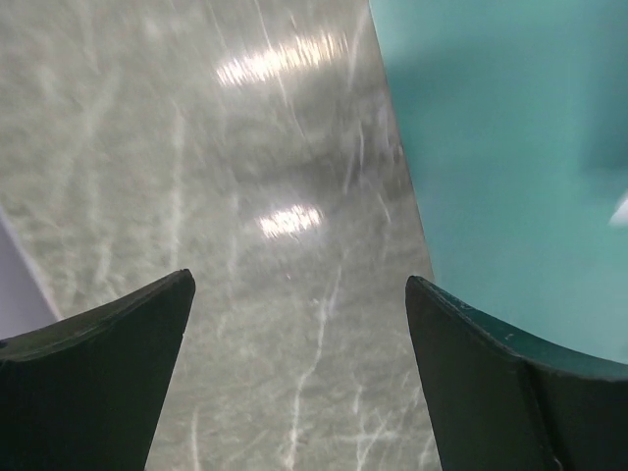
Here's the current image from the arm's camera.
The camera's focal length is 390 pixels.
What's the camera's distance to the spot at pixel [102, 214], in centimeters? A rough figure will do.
24 cm.
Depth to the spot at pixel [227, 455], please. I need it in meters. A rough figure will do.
0.31 m.
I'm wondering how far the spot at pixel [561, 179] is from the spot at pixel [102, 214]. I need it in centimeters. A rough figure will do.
28 cm.
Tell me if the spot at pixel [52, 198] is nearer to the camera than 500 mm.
Yes.
